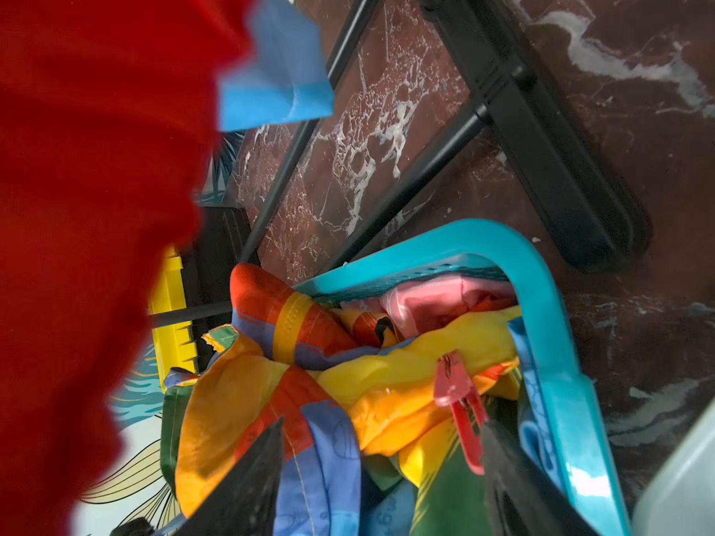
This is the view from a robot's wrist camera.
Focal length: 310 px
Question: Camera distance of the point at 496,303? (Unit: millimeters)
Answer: 157 millimetres

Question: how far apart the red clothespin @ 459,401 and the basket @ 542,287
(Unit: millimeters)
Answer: 53 millimetres

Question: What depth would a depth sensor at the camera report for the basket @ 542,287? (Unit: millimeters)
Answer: 108 millimetres

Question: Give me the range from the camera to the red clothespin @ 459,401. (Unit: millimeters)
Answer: 122 millimetres

